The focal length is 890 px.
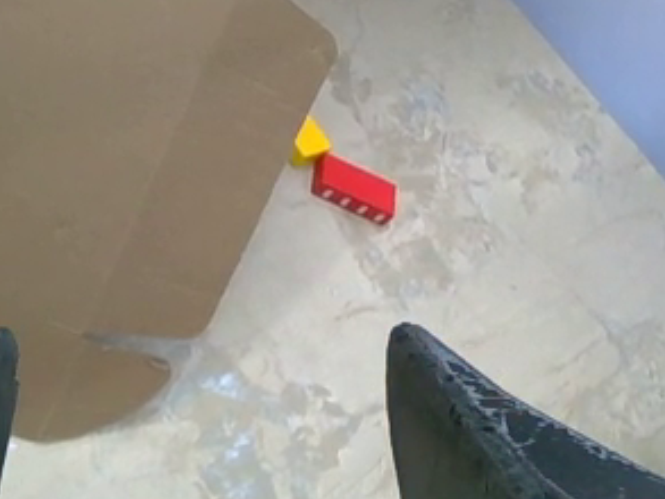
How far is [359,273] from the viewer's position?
1.894ft

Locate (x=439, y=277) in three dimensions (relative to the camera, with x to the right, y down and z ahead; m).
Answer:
(0.072, 0.019, 0.615)

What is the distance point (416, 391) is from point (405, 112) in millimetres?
580

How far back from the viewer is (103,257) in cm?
38.6

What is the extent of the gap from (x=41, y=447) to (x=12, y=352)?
289 millimetres

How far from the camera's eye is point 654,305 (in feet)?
2.413

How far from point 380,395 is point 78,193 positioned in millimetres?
239

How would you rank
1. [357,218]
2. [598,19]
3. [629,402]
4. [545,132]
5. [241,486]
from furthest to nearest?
[598,19] > [545,132] > [629,402] > [357,218] > [241,486]

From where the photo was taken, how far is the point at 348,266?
1.885 feet

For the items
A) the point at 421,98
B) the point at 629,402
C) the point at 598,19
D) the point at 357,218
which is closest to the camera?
the point at 357,218

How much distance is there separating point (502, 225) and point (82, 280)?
0.381m

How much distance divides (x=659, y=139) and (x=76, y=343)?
2.203ft

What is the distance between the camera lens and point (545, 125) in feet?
2.590

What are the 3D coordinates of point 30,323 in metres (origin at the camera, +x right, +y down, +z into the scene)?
(-0.134, 0.033, 0.384)

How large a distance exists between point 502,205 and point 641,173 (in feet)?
0.682

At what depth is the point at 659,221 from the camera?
0.807 meters

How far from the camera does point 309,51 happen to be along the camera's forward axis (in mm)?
397

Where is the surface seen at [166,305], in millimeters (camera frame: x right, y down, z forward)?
(-77, 26, 408)

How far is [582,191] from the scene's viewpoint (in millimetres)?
766

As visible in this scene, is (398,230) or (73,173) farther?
(398,230)

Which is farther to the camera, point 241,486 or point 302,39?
point 241,486

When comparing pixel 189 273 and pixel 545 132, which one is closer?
pixel 189 273

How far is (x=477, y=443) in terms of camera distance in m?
0.097
